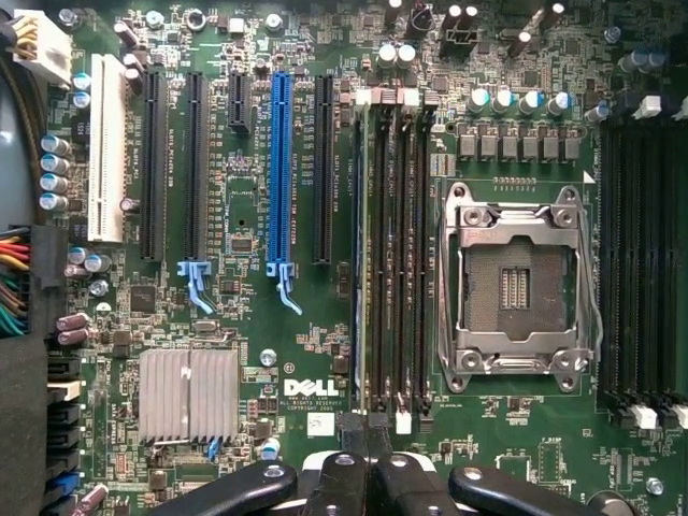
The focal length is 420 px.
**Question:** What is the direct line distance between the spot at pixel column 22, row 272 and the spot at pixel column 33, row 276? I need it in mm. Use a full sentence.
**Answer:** The real-world distance between the spot at pixel column 22, row 272 and the spot at pixel column 33, row 276 is approximately 5 mm.

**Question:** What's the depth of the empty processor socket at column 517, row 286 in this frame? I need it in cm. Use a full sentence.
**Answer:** In camera coordinates, the empty processor socket at column 517, row 286 has a depth of 21.1 cm.

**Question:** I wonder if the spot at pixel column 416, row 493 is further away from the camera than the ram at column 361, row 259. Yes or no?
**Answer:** No.

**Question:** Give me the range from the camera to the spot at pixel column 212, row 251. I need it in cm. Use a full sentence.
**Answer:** Along the camera's viewing axis, the spot at pixel column 212, row 251 is 20.8 cm out.

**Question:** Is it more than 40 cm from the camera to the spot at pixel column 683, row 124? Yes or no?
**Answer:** No.

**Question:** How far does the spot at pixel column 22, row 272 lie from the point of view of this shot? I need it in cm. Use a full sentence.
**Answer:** The range from the camera to the spot at pixel column 22, row 272 is 18.1 cm.

